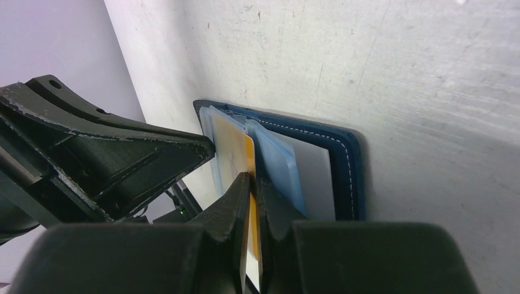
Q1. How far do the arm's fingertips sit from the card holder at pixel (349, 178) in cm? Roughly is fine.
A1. 7 centimeters

